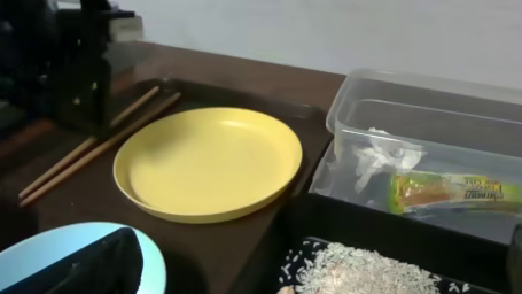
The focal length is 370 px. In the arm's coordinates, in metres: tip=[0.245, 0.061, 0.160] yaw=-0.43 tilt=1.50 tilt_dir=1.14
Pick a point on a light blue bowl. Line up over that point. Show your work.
Light blue bowl: at (46, 247)
Spot straight below the gripper: below the picture
Error right in the picture ≈ -0.175 m
Error up in the picture ≈ 0.107 m
Picture right, in the arm's axes = (cos(yaw), sin(yaw)) = (cos(-0.43), sin(-0.43)) = (0.909, -0.417)
Picture up, in the arm's axes = (-sin(yaw), cos(yaw)) = (0.417, 0.909)
Move = error right · picture right + error up · picture up = -0.175 · (0.909, -0.417) + 0.107 · (0.417, 0.909) = (-0.114, 0.170) m
Goal = tip + move = (0.245, 0.061) + (-0.114, 0.170) = (0.131, 0.231) m
Length of the move = √((-0.114)² + 0.170²) = 0.205 m
Lined up to begin with (within 0.02 m)? 0.205 ≥ 0.02, so no
